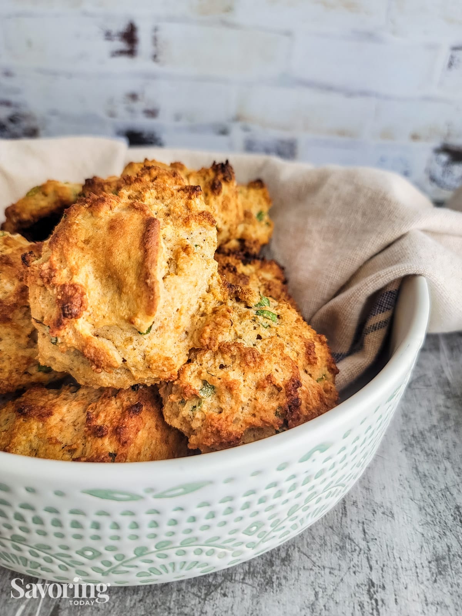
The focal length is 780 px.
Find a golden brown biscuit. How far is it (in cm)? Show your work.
Position in the image: (126, 285)
Opposite edges: (72, 375), (183, 186)
Apparent size = √((183 − 72)² + (375 − 186)²) = 219 px
Physical size ≈ 7.0 cm
Distance = focal length × physical size ÷ apparent size = 780 × 7.0 ÷ 219 = 24.9 cm
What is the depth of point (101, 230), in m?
0.254
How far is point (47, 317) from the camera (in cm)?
24.6
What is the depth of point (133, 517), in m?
0.233
